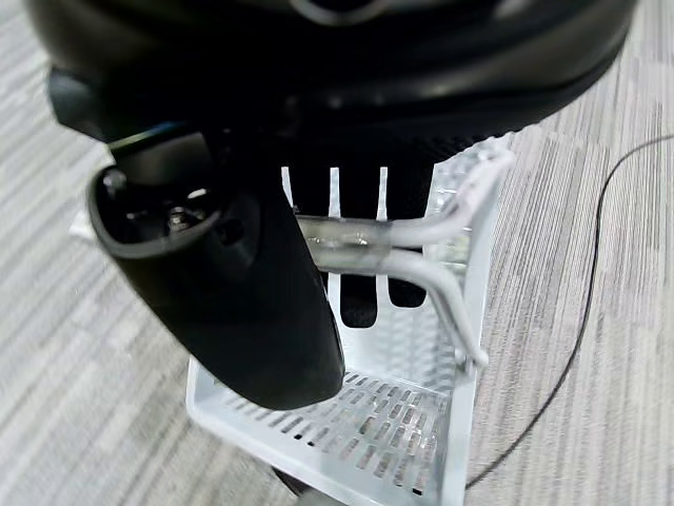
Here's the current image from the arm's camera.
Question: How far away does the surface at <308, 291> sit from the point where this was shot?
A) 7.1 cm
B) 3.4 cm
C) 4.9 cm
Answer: A

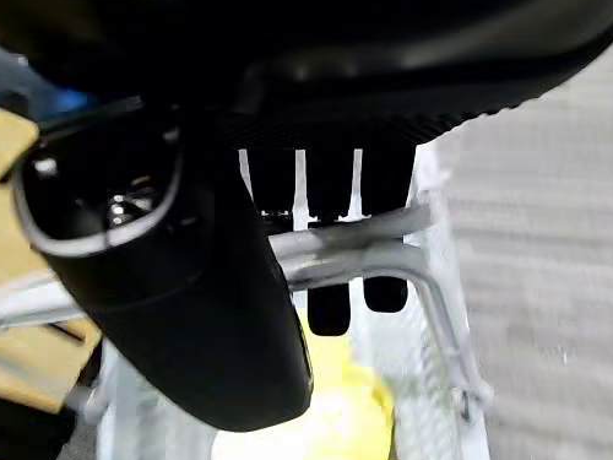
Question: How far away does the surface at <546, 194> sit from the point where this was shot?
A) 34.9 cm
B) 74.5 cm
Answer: B

